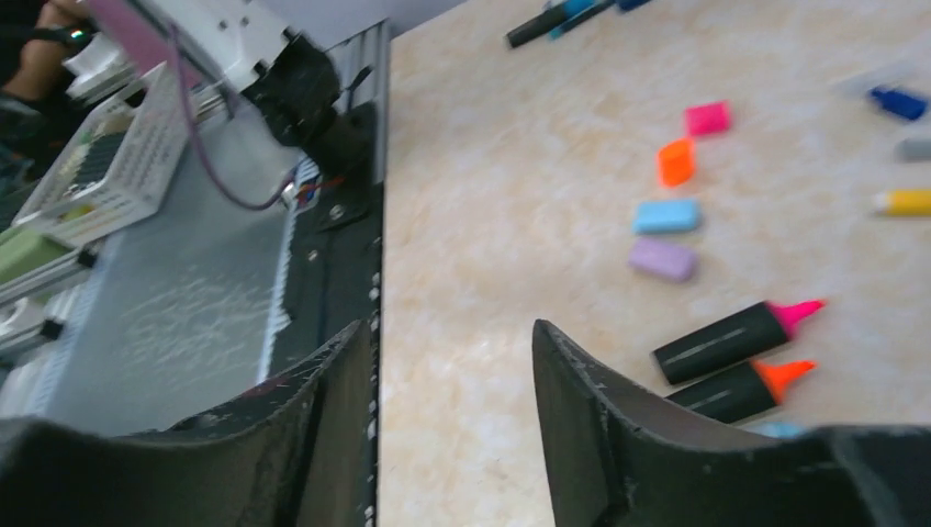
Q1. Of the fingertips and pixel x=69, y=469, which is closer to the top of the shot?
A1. The fingertips are nearer the top of the shot than pixel x=69, y=469.

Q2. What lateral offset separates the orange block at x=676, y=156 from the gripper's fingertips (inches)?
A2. I'd say 6.2 in right.

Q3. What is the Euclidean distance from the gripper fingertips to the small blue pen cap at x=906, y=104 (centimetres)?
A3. About 35.8 cm straight-line.

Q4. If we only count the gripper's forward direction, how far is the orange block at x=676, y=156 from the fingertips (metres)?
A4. Estimated 0.202 m.

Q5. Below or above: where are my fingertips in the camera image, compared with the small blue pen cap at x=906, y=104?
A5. In the camera image, the fingertips are below the small blue pen cap at x=906, y=104.

